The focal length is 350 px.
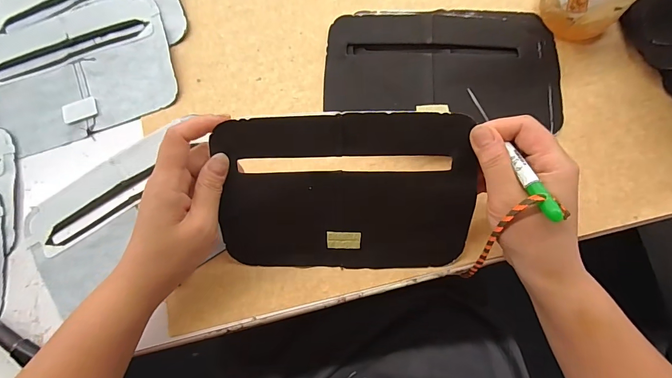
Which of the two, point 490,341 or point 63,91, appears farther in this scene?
point 490,341

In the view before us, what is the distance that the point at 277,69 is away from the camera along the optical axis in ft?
1.122

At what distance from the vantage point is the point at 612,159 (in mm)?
311

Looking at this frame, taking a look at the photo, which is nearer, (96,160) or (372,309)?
(96,160)

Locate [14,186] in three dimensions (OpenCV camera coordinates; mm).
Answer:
(-298, -2, 321)

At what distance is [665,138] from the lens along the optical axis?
1.027 ft

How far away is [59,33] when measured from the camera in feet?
1.154

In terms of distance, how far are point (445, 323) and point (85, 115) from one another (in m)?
0.470

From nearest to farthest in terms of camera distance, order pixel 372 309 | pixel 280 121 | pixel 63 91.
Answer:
pixel 280 121 → pixel 63 91 → pixel 372 309

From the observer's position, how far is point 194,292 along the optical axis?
0.980ft

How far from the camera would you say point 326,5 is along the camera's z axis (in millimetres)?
352

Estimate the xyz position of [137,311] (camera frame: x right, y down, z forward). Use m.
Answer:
(-0.138, 0.085, 0.241)

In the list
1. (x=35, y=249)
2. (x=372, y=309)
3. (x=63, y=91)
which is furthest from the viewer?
(x=372, y=309)

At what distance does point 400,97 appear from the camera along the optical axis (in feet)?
1.044

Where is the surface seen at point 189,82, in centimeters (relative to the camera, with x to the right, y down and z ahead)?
(-14.2, -10.3, 34.0)

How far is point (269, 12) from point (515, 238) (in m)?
0.305

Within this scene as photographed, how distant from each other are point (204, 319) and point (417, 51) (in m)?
0.305

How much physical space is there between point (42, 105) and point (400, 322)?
18.05 inches

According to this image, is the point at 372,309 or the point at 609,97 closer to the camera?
the point at 609,97

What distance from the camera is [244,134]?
0.832ft

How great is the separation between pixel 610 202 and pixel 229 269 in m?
0.330

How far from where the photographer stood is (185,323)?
0.294 m

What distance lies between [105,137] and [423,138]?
295 millimetres
